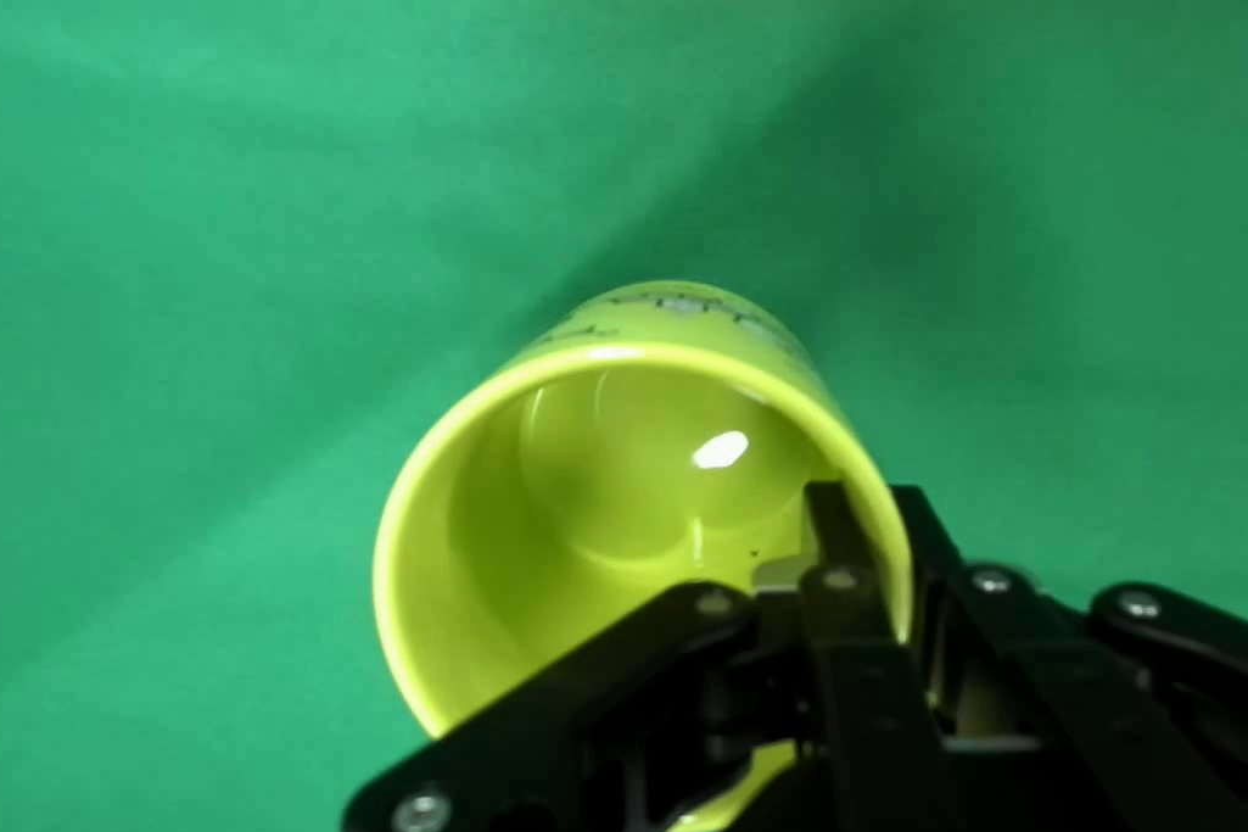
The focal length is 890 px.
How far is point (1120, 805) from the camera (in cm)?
7.8
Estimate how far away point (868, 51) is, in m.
0.215
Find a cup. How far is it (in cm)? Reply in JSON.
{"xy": [603, 479], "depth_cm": 22.5}
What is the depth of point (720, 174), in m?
0.222
